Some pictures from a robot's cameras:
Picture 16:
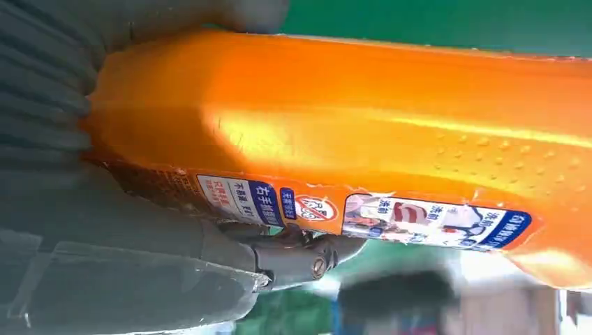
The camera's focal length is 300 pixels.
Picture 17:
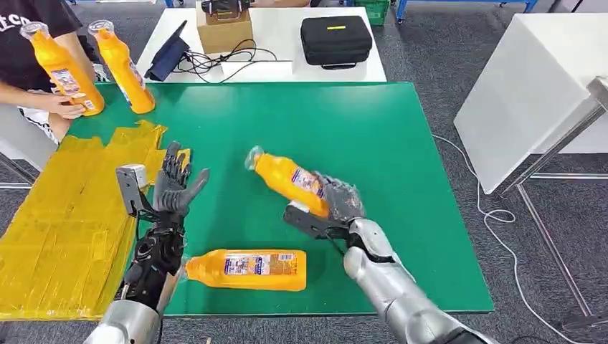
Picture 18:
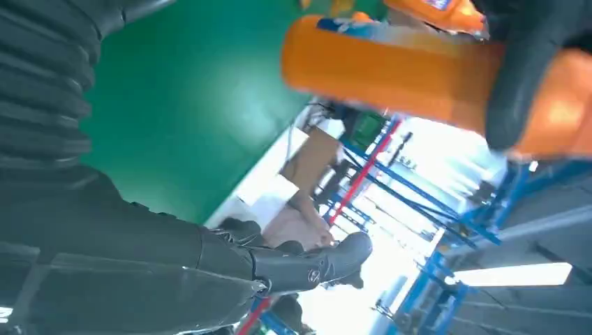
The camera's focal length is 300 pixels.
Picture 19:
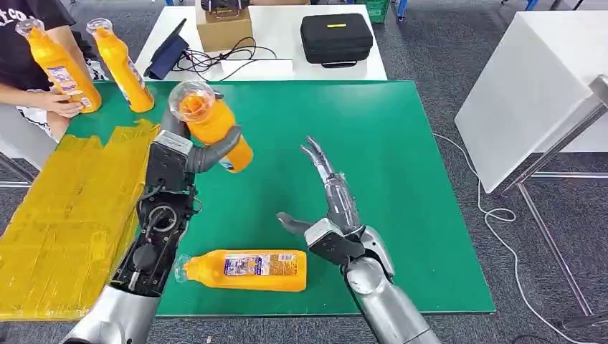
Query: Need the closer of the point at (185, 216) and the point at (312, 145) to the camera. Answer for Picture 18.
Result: point at (185, 216)
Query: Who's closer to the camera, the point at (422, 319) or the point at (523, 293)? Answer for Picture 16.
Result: point at (422, 319)
